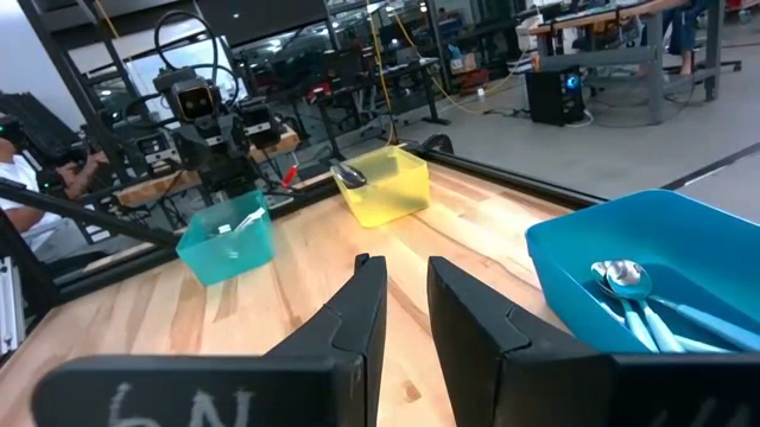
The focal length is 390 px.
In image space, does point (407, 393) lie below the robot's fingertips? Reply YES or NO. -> YES
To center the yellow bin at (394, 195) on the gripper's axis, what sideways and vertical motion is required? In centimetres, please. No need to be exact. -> 1 centimetre to the right and 10 centimetres down
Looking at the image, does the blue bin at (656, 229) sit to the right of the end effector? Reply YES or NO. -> YES
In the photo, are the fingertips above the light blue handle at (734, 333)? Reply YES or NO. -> YES
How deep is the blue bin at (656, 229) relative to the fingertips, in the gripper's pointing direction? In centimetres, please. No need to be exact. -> 20 centimetres
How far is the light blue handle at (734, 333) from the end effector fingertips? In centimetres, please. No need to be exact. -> 25 centimetres
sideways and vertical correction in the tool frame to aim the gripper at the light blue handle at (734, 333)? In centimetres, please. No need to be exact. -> 21 centimetres to the right and 10 centimetres down
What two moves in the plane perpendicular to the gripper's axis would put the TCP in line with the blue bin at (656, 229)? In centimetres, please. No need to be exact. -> 22 centimetres to the right and 7 centimetres down
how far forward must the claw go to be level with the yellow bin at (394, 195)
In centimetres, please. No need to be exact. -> 37 centimetres
